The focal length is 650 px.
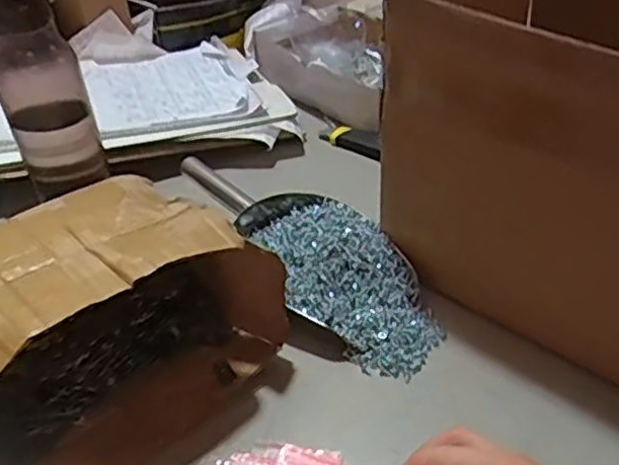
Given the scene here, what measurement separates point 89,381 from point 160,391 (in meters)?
0.049

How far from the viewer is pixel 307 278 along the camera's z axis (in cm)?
55.2

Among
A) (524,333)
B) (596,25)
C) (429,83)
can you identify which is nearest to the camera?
(429,83)

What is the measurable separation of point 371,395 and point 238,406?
100 mm

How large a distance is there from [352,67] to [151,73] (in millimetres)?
256

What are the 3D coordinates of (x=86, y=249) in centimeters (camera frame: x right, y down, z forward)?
(-13.5, 1.2, 42.4)

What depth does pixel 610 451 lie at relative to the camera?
1.421 ft

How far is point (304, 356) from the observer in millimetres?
523

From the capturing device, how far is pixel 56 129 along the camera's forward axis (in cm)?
60.7

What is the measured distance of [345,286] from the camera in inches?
21.88

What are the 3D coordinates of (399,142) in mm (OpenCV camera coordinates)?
(73, -71, 525)

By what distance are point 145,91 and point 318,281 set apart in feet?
1.260

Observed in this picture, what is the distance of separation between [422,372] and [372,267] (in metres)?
0.106

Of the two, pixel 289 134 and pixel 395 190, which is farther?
pixel 289 134

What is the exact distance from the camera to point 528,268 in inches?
20.02

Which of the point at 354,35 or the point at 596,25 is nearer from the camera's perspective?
the point at 596,25

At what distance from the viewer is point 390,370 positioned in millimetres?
506

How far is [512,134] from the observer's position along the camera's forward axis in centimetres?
44.4

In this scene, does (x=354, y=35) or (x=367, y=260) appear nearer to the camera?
(x=367, y=260)

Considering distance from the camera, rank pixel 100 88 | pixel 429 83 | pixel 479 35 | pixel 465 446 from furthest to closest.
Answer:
pixel 100 88
pixel 429 83
pixel 479 35
pixel 465 446

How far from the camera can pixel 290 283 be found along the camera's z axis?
54.6 cm

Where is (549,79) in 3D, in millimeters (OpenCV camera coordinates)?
(149, -94, 401)

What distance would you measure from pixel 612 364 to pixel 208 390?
32.5cm
